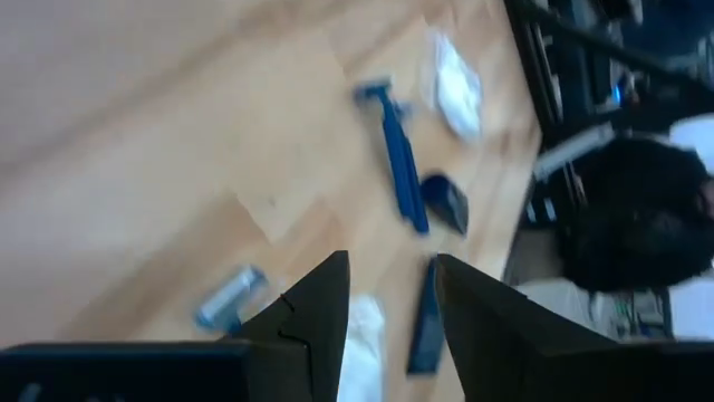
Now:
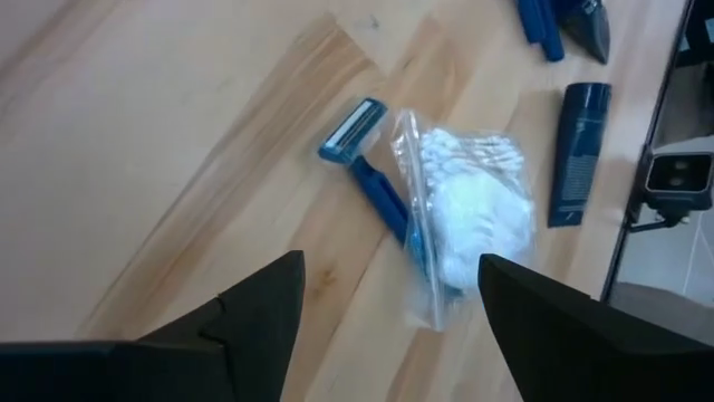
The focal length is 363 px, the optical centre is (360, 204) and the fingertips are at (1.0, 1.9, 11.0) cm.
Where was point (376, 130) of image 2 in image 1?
[254, 296]
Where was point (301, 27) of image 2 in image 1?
[205, 203]
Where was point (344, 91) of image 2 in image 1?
[232, 258]
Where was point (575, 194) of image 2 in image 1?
[430, 347]
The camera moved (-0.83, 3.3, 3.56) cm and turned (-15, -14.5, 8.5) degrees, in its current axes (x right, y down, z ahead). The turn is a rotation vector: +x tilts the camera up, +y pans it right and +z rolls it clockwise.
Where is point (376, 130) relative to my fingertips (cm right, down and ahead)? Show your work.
In image 1: (254, 296)
Lens distortion: small
With the camera's turn undone = (254, 296) rotated by (15, 14.5, -8.5) degrees = (358, 204)
Shift in y = 204 − 130 = 74 px
Pixels from centre = 204 − 204 = 0 px
Depth = (focal length × move down − pixels from centre × move ahead) / shift = (363 × 3.3 − 0 × 3.56) / 74 = (1197.9 − 0) / 74 = 1197.9 / 74 = 16.2 cm
Right of the camera = (x − centre x) × depth / focal length = (376 − 360) × 16.2 / 363 = 0.7 cm
Down from the camera = (y − centre y) × depth / focal length = (130 − 204) × 16.2 / 363 = -3.3 cm
Offset = (right, down, depth) − fingertips = (0.7, -3.3, 16.2) − (1.0, 1.9, 11.0) = (-0.3, -5.2, 5.2) cm
Would the fingertips close on that exact spot? no
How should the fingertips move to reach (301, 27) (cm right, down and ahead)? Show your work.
In image 1: (205, 203)
Lens distortion: small
With the camera's turn undone = (205, 203) rotated by (15, 14.5, -8.5) degrees = (297, 125)
Shift in y = 125 − 27 = 98 px
Pixels from centre = 125 − 204 = -79 px
Depth = (focal length × move down − pixels from centre × move ahead) / shift = (363 × 3.3 − (-79) × 3.56) / 98 = (1197.9 − (-281.24)) / 98 = 1479.14 / 98 = 15.1 cm
Right of the camera = (x − centre x) × depth / focal length = (301 − 360) × 15.1 / 363 = -2.5 cm
Down from the camera = (y − centre y) × depth / focal length = (27 − 204) × 15.1 / 363 = -7.4 cm
Offset = (right, down, depth) − fingertips = (-2.5, -7.4, 15.1) − (1.0, 1.9, 11.0) = (-3.5, -9.3, 4.1) cm
Would the fingertips close on that exact spot? no
